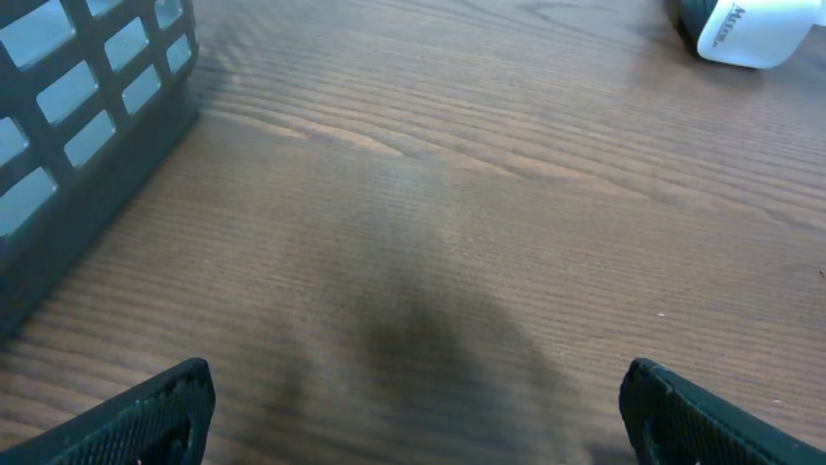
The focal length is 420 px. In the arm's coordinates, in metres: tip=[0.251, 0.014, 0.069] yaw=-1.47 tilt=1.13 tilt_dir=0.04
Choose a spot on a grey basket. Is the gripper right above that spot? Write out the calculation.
Grey basket: pixel (98, 56)
Where the gripper would land: (386, 452)
Gap right in the picture ≈ -0.122 m
Gap up in the picture ≈ 0.117 m
Picture right, in the arm's axes = (cos(yaw), sin(yaw)) = (cos(-1.47), sin(-1.47)) = (0.101, -0.995)
Picture up, in the arm's axes = (-sin(yaw), cos(yaw)) = (0.995, 0.101)
Move = gap right × picture right + gap up × picture up = -0.122 × (0.101, -0.995) + 0.117 × (0.995, 0.101) = (0.104, 0.133) m
New position = tip + move = (0.251, 0.014) + (0.104, 0.133) = (0.355, 0.147) m
Length of the move = √(0.104² + 0.133²) = 0.169 m
Lined up (within 0.02 m)? 0.169 ≥ 0.02, so no
